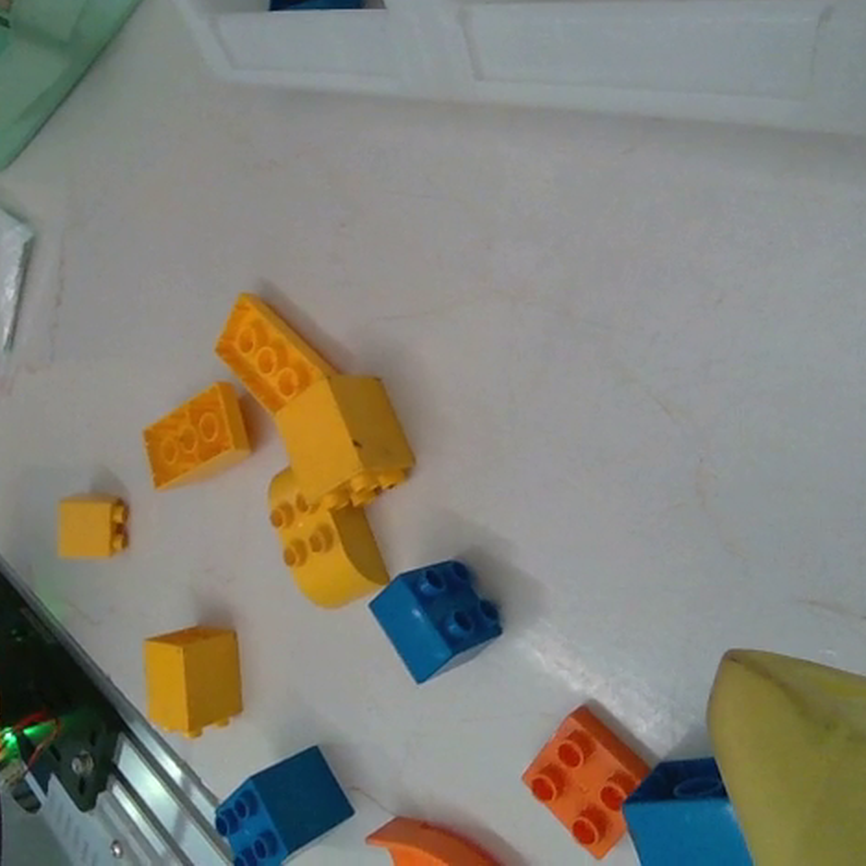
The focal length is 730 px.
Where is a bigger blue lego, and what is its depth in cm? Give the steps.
Pixel: (429, 612)
Edges: (409, 571), (465, 660)
Apparent span = √((465 − 409)² + (660 − 571)²) = 105 px
True span ≈ 3.3 cm
Distance = focal length × true span ÷ apparent span = 730 × 3.3 ÷ 105 = 22.9 cm
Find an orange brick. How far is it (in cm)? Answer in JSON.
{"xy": [586, 772], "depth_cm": 22.0}
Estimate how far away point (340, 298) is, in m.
0.299
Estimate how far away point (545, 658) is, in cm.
23.9
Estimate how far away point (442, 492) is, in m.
0.266
